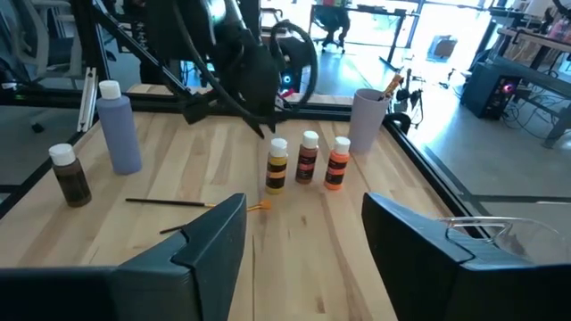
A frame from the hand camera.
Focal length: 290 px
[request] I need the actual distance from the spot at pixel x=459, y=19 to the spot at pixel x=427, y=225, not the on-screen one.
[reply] 5.18 m
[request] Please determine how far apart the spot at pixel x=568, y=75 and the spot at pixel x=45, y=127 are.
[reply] 5.07 m
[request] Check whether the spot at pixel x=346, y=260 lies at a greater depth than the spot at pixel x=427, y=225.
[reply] yes
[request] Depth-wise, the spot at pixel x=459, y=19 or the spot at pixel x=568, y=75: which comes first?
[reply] the spot at pixel x=568, y=75
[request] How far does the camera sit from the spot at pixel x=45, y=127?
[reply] 2.21 m
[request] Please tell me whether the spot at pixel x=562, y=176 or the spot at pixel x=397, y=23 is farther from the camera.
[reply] the spot at pixel x=397, y=23
